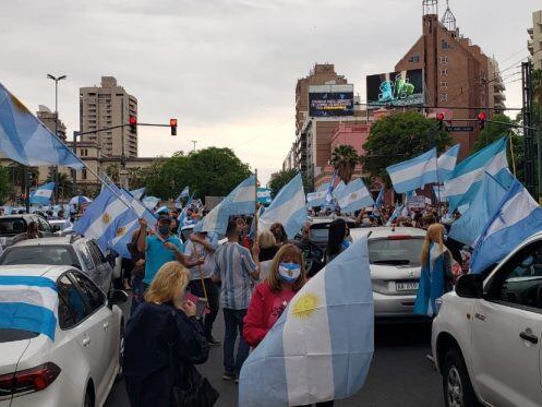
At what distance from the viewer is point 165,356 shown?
12.9 feet

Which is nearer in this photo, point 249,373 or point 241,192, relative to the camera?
point 249,373

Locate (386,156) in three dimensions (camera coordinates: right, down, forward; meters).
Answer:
(11.40, -4.62, 66.94)

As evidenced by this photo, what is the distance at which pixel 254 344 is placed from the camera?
4.76 m

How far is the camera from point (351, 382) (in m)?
3.74

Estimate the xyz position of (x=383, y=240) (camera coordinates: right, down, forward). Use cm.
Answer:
(156, 51, 940)

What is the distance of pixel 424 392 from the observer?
6523 millimetres

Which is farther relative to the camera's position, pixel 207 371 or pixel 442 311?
pixel 207 371

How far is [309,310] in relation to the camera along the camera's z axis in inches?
146

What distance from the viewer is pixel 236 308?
7316mm

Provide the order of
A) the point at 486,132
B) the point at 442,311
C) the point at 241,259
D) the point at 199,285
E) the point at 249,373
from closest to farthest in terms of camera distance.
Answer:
1. the point at 249,373
2. the point at 442,311
3. the point at 241,259
4. the point at 199,285
5. the point at 486,132

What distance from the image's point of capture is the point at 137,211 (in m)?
11.5

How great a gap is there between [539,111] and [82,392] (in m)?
66.0

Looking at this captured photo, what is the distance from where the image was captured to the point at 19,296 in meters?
4.79

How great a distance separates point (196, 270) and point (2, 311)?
14.7 feet

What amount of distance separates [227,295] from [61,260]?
12.6 ft

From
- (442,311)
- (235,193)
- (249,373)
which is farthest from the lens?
(235,193)

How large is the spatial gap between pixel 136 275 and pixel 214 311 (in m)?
1.27

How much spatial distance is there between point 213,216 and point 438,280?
3.69 m

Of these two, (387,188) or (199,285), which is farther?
(387,188)

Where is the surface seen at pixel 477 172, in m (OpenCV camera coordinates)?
(4.84, -0.72, 15.92)

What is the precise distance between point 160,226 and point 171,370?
5.10m

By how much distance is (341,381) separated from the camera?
3726mm
